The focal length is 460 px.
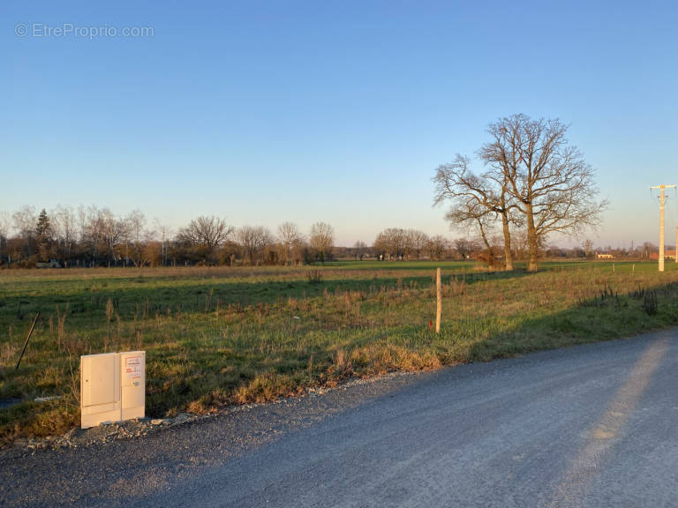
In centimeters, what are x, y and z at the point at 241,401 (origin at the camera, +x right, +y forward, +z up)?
(-139, 651, -211)

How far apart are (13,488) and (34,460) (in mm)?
620

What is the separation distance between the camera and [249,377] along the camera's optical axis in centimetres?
753

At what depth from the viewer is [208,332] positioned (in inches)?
511

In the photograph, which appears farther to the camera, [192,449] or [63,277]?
[63,277]

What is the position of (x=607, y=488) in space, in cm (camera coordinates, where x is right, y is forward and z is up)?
(223, 378, -194)

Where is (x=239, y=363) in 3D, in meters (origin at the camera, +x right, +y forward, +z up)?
(-1.83, 8.38, -2.02)

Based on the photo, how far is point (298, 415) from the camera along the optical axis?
5.87 metres

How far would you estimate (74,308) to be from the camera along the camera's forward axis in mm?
17891

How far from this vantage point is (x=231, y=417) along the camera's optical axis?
582 centimetres

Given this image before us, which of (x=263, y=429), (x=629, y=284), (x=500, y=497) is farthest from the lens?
(x=629, y=284)

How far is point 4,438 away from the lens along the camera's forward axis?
5023 millimetres

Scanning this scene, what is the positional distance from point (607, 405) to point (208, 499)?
5213 mm

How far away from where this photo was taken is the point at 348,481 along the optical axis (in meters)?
3.96

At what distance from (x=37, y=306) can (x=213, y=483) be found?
18.5m

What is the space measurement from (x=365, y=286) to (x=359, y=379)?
71.3ft

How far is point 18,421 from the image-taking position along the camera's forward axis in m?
5.43

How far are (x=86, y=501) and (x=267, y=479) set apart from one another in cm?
144

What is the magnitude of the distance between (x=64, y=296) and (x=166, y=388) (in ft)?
62.3

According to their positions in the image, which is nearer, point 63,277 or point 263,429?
point 263,429

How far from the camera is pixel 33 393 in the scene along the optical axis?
6.69m

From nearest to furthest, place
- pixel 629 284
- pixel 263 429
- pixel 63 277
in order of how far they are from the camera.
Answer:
pixel 263 429
pixel 629 284
pixel 63 277

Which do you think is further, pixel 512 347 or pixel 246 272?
pixel 246 272
